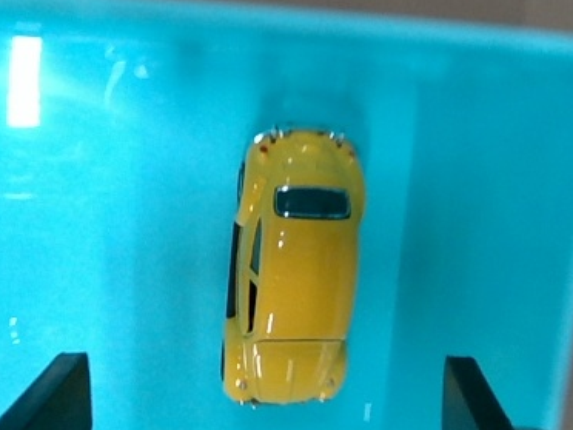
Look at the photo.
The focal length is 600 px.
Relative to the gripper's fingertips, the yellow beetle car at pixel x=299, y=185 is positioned 8 millimetres right, 48 millimetres up and 18 millimetres forward.
